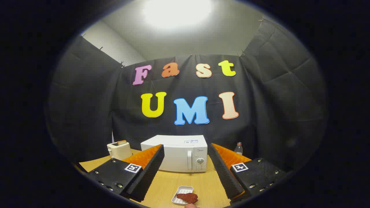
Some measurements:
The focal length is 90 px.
the shut microwave at pixel (176, 157) distance from viewpoint (cm): 46.0
sensor-to-pixel (226, 58) distance (cm): 103.0
pixel (171, 65) depth value (cm): 108.8
measured depth of pixel (130, 144) (cm): 88.4
pixel (224, 109) depth value (cm): 84.9
